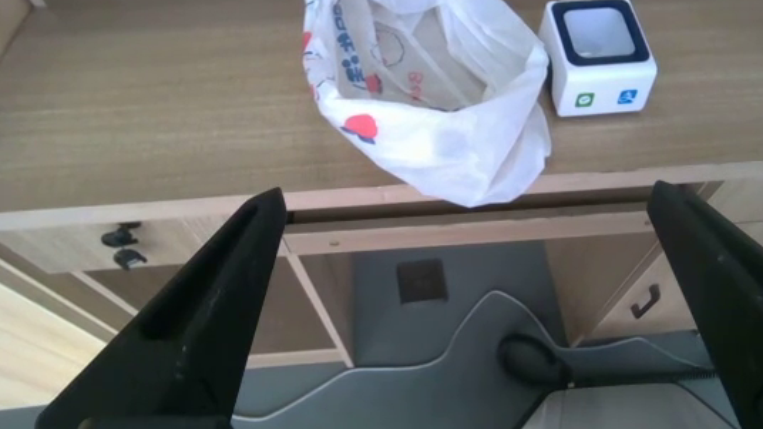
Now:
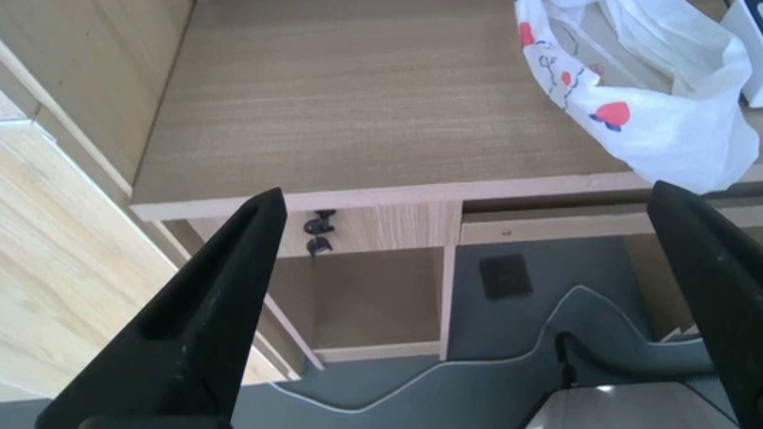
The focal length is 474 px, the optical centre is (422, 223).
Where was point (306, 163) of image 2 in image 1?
[96, 175]
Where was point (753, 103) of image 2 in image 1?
[561, 112]
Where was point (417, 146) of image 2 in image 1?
[213, 157]
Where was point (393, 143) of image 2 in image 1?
[190, 155]
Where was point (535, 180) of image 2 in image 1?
[323, 192]
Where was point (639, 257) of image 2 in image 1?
[556, 262]
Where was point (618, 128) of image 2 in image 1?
[372, 141]
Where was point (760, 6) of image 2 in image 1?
[568, 14]
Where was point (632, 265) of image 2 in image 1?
[550, 270]
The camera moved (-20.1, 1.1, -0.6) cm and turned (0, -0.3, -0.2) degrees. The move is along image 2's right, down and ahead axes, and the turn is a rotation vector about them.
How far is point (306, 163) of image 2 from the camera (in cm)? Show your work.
In image 1: (96, 175)
Lens distortion: small
Corrected for the turn = (96, 175) rotated by (0, 0.3, 0.2) degrees = (100, 174)
Shift in x = 100 - 306 = -206 px
Pixels from centre = 100 - 422 = -322 px
Depth = (focal length · move right - pixels from centre · move ahead) / shift = (474 · (-20.1) - (-322) · (-0.6)) / (-206) = (-9527.4 - 193.2) / (-206) = -9720.6 / (-206) = 47.2 cm
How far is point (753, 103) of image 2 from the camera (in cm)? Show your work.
In image 1: (561, 112)
Lens distortion: small
Corrected for the turn = (561, 112) rotated by (0, 0.3, 0.2) degrees = (564, 112)
Shift in x = 564 - 753 = -189 px
Pixels from centre = 564 - 422 = 142 px
Depth = (focal length · move right - pixels from centre · move ahead) / shift = (474 · (-20.1) - 142 · (-0.6)) / (-189) = (-9527.4 - (-85.2)) / (-189) = -9442.2 / (-189) = 50.0 cm
